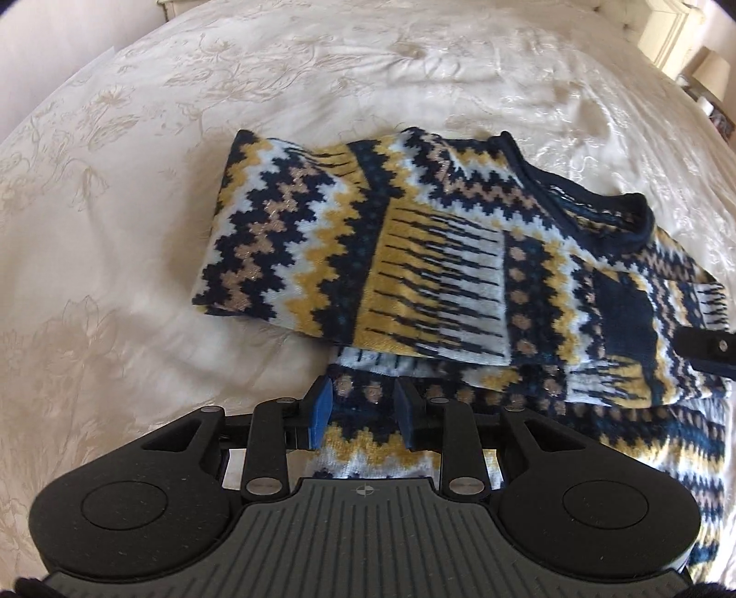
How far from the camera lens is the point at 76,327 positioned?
16.5 cm

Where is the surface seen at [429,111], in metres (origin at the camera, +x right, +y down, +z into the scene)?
(0.063, -0.186, 0.286)

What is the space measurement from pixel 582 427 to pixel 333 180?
23.0 cm

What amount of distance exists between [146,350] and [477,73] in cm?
46.4

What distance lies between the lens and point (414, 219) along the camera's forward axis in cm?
22.2

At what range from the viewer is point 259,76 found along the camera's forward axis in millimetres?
293

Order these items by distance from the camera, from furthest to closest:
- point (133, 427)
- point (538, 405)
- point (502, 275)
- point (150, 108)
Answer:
1. point (150, 108)
2. point (502, 275)
3. point (538, 405)
4. point (133, 427)

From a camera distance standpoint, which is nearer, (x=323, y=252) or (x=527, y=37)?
(x=323, y=252)

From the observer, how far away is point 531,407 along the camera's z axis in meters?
0.176

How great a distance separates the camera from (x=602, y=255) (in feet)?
0.800

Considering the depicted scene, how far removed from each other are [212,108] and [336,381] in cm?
27.2

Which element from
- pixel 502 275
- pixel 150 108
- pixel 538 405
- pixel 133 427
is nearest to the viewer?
pixel 133 427

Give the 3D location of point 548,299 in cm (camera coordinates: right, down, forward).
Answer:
(12.1, -0.4, 20.1)

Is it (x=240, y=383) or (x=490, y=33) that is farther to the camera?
(x=490, y=33)

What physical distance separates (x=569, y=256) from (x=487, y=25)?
59.2 cm

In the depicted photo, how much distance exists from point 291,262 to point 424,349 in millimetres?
87

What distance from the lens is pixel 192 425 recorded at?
0.276ft

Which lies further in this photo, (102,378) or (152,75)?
(152,75)

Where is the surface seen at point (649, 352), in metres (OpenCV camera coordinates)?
(0.224, 0.037, 0.197)

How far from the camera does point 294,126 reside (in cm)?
25.8

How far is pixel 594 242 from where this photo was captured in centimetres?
24.8

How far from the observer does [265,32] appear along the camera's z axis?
349mm

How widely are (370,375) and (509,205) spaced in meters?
0.170
